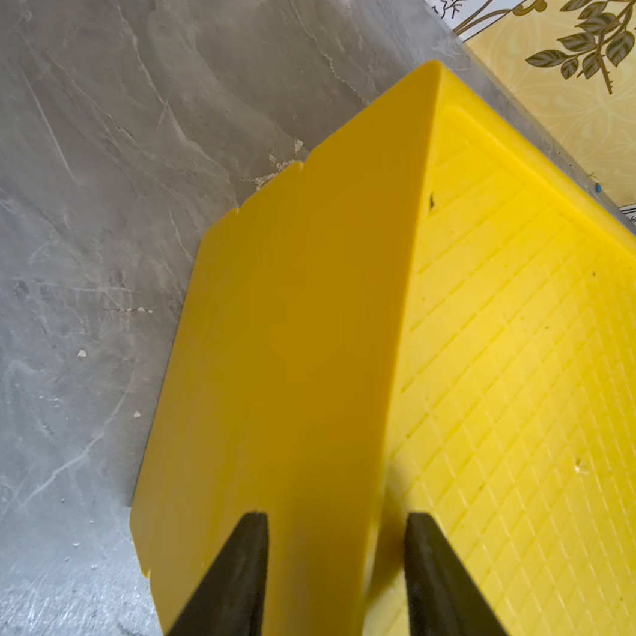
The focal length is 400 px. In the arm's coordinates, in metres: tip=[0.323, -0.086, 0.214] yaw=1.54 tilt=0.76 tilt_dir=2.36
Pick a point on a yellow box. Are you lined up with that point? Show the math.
Yellow box: at (435, 348)
Where the gripper would land, going straight down: (328, 537)
Offset right in the image ~ 0.027 m
Offset up in the image ~ 0.041 m
Image right, in the arm's axes = (cos(yaw), sin(yaw)) = (cos(1.54), sin(1.54)) = (0.031, 1.000)
Image up, in the arm's axes = (-sin(yaw), cos(yaw)) = (-1.000, 0.031)
Move = offset right * image right + offset up * image up = 0.027 * (0.031, 1.000) + 0.041 * (-1.000, 0.031) = (-0.040, 0.028) m
Target = tip + move = (0.323, -0.086) + (-0.040, 0.028) = (0.283, -0.058) m
Distance to move = sqrt((-0.040)**2 + 0.028**2) = 0.049 m
Lined up (within 0.02 m)? 0.049 >= 0.02, so no
